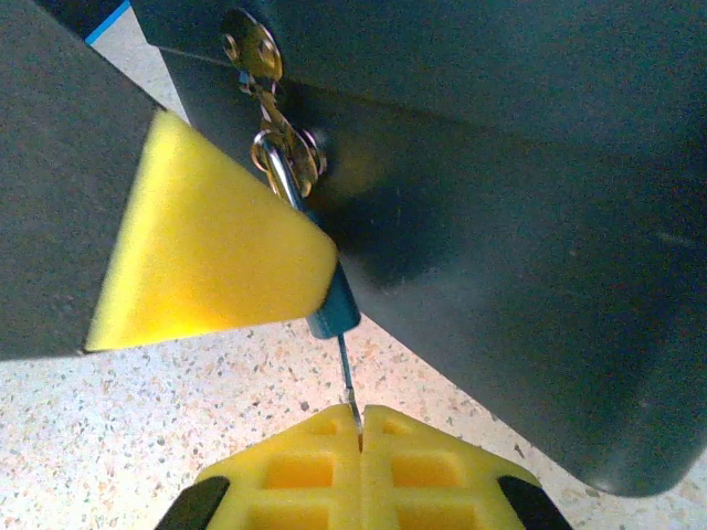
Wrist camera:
Report the depth value at the point at (253, 199).
(A) 6.7 centimetres
(B) 12.6 centimetres
(A) 6.7 centimetres
How far is the point at (62, 29) located from the point at (253, 199)?
(A) 3.1 centimetres
(B) 1.4 centimetres
(A) 3.1 centimetres
What distance is there between the point at (277, 41) and the point at (458, 230)?
(A) 4.6 centimetres
(B) 7.3 centimetres
(C) 2.9 centimetres
(A) 4.6 centimetres
how far apart the point at (134, 38) and the point at (519, 362)
(A) 245.9 centimetres
(B) 116.4 centimetres
(C) 55.1 centimetres
(C) 55.1 centimetres
From where this photo was taken, how far away is the point at (277, 41)?
(A) 7.6 centimetres
(B) 12.9 centimetres
(C) 21.8 centimetres
(A) 7.6 centimetres
